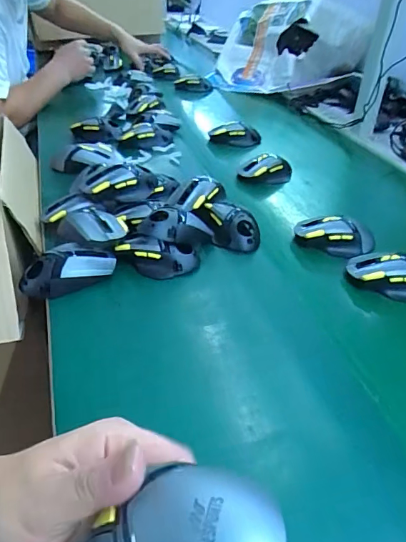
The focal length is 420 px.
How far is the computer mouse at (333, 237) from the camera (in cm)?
61.9
